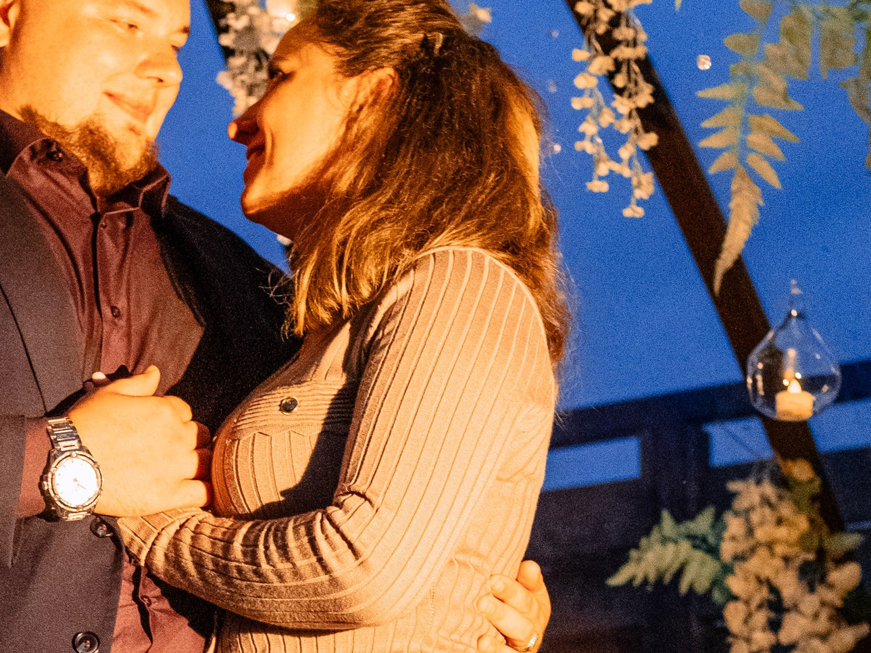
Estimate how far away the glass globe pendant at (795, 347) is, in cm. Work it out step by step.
Opposite edges: (795, 281), (795, 422)
True size ≈ 13.5 cm
Apparent size = 422 - 281 = 141 px
Focal length ≈ 3600 px
Depth = focal length * true size / apparent size = 3600 * 13.5 / 141 = 344.7 cm
